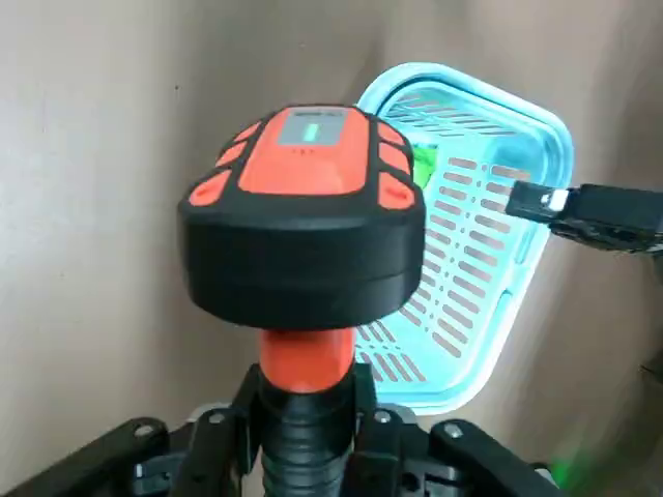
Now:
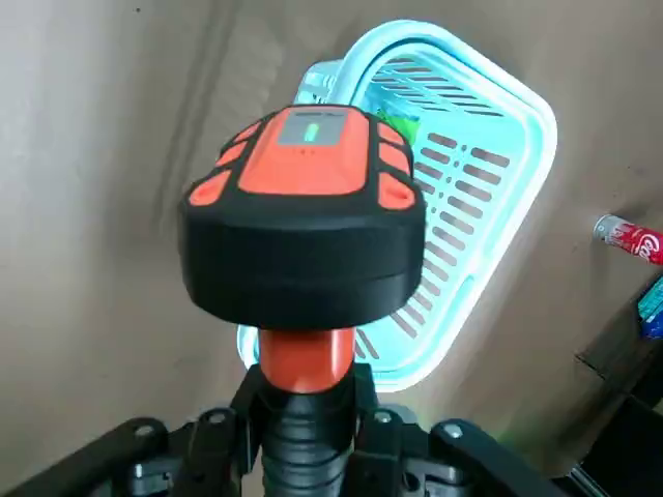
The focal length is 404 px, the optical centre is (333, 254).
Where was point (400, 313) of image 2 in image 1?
[440, 333]
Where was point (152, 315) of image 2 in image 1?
[206, 357]
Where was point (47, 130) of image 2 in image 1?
[106, 200]
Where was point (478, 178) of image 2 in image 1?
[501, 195]
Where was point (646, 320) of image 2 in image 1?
out of view
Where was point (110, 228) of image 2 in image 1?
[163, 279]
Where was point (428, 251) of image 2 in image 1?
[462, 270]
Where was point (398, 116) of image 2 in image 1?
[417, 146]
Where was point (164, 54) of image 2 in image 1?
[199, 120]
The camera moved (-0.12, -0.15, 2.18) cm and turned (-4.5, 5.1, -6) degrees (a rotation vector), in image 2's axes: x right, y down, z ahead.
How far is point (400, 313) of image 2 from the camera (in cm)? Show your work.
Same point in image 1: (440, 333)
Lens distortion: small
Without the rotation = (440, 333) rotated by (4.5, -5.1, 6) degrees = (394, 308)
Disparity in x = 394 - 400 = -6 px, too small to triangulate
Depth by eye ≈ 48.1 cm
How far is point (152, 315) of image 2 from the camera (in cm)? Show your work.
Same point in image 1: (206, 357)
Lens distortion: small
Without the rotation = (206, 357) rotated by (4.5, -5.1, 6) degrees = (159, 311)
Disparity in x = 159 - 152 = 7 px, too small to triangulate
Depth by eye ≈ 47.8 cm
